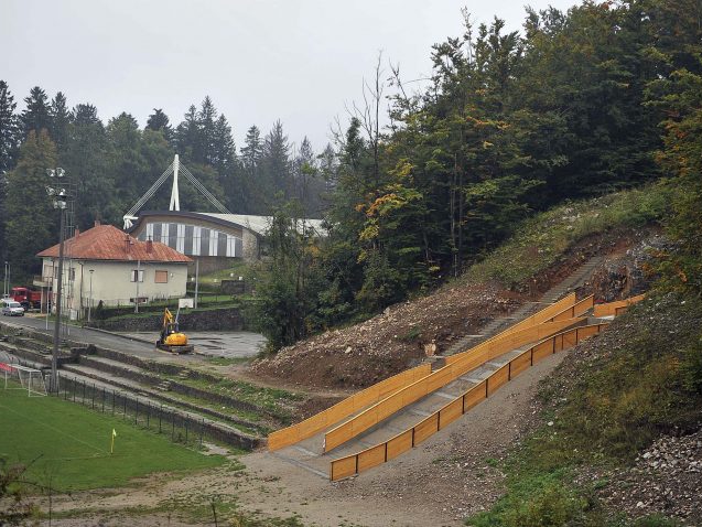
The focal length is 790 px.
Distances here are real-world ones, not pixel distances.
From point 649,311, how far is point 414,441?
8.81 meters

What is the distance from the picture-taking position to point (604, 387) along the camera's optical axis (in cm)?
2146

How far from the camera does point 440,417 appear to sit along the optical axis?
78.2ft

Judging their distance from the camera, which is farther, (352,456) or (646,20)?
(646,20)

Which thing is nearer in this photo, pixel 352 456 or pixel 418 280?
pixel 352 456

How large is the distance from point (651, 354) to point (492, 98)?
2517cm

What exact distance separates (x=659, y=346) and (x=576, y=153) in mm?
22878

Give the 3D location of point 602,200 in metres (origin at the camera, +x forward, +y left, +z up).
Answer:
(40.03, -12.86, 3.24)

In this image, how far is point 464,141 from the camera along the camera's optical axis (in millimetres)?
40504

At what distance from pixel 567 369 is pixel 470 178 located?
62.4 feet

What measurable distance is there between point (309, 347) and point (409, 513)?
17.8 metres

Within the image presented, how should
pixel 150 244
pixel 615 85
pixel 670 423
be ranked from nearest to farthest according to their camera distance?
pixel 670 423, pixel 615 85, pixel 150 244

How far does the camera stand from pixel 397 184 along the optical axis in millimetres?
40519

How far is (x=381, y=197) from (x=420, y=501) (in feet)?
75.3

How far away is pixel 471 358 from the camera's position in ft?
93.2

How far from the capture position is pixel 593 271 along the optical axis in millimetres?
34208

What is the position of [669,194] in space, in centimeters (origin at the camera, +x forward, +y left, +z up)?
(3138, -1280, 277)

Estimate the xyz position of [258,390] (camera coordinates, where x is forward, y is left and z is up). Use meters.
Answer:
(32.53, 3.81, -5.24)

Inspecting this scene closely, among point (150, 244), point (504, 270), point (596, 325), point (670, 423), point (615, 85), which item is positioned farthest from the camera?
point (150, 244)

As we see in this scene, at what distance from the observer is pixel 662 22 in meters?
44.8

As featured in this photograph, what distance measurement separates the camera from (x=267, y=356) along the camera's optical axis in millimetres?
39103

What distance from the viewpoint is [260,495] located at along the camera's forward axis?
20887 millimetres

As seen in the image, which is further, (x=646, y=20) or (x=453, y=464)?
(x=646, y=20)
